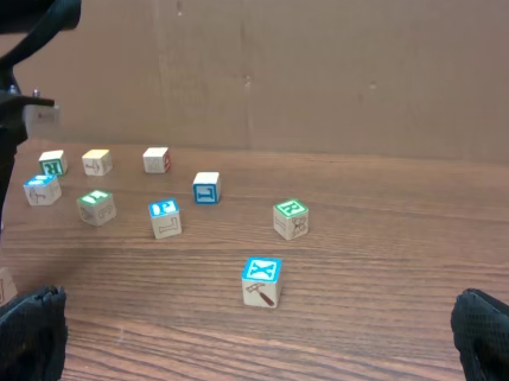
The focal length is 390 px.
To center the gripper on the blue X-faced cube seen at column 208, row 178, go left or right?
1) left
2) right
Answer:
1) left
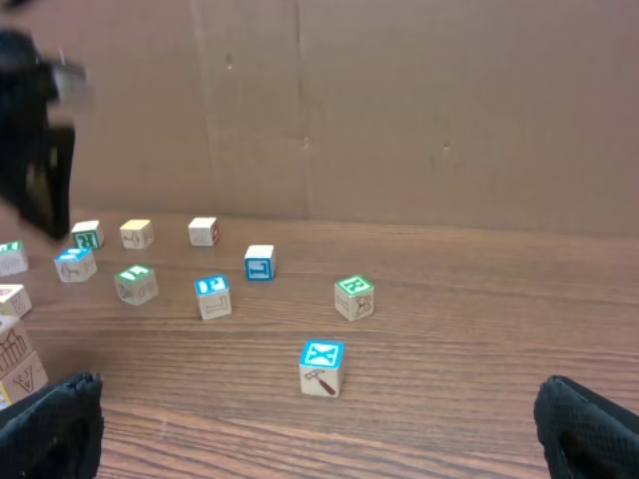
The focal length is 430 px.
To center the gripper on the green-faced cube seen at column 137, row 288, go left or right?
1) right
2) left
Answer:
2) left
